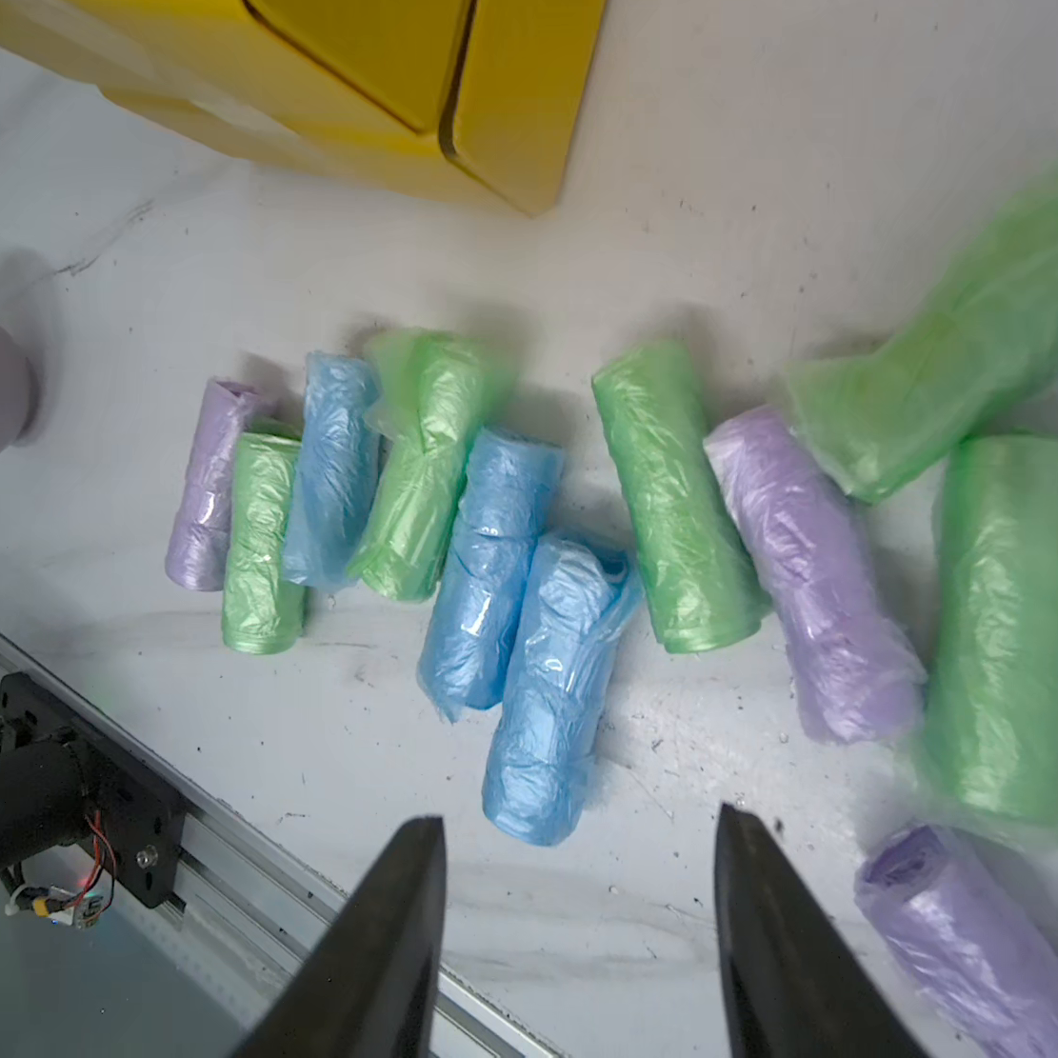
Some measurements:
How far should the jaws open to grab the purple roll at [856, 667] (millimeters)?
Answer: 33 mm
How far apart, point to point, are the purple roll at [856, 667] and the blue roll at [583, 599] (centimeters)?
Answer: 9.5 cm
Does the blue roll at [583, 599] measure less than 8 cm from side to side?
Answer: Yes
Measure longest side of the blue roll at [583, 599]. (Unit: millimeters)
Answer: 112 mm
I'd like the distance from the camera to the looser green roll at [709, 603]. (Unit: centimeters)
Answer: 21.9 cm
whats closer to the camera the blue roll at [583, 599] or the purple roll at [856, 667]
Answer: The purple roll
